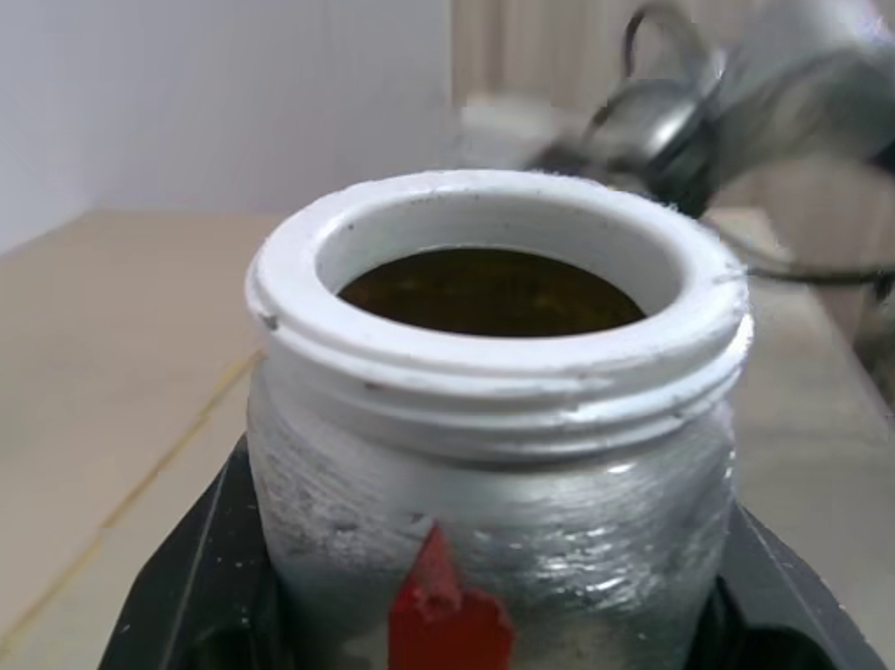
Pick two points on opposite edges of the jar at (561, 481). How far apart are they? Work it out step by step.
Physical size ≈ 4.2 cm
Endpoints: (255, 481), (730, 481)
Size in the image = 730 − 255 = 475 px
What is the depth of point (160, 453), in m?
0.38
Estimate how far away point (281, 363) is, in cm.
5.6
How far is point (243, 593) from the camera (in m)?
0.06
